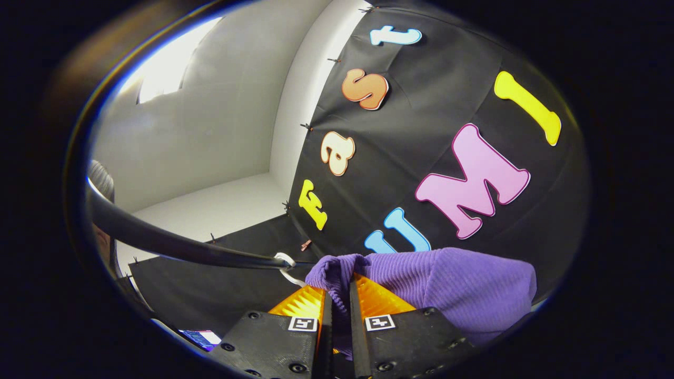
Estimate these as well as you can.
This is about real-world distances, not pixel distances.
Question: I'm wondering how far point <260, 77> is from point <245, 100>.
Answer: 1.3 feet

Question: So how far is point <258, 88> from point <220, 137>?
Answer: 2.8 feet

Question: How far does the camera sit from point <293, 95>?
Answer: 5.3 feet

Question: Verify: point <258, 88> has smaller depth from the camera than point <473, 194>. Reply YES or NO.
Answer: NO

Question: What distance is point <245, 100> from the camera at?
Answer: 5.0 feet

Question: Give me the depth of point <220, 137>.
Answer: 5.5 feet

